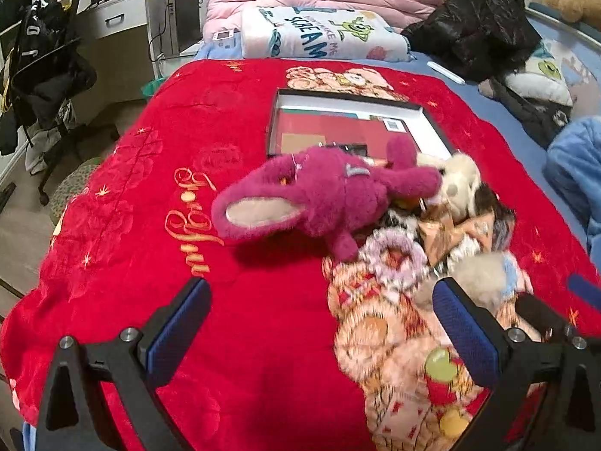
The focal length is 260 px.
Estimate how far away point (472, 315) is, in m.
0.07
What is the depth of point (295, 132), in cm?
42.7
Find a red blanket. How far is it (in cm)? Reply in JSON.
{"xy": [257, 391], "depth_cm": 17.6}
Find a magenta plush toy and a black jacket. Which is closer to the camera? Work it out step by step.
Magenta plush toy: at (332, 194), depth ≈ 23.7 cm
Black jacket: at (479, 32), depth ≈ 73.4 cm
Depths: 23.7 < 73.4
Closer: magenta plush toy
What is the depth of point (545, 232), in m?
0.34
